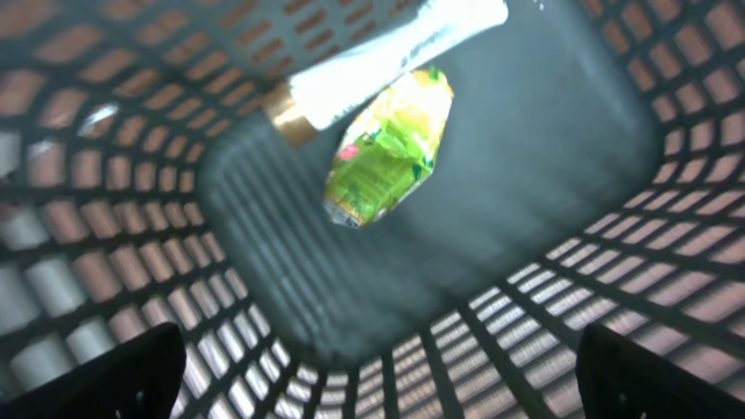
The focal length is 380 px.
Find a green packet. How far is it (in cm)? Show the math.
Pixel: (387, 153)
Endpoints: (328, 214), (450, 87)
Apparent size = √((450 - 328)² + (214 - 87)²) = 176 px
Physical size ≈ 12.8 cm
Distance from the camera = focal length × physical size / apparent size = 380 × 12.8 / 176 = 27.6 cm
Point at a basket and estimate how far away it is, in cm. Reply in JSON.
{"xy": [412, 318], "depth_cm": 32.2}
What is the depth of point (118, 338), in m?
0.19
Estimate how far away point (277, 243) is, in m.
0.33
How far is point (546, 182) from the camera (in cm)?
32.0
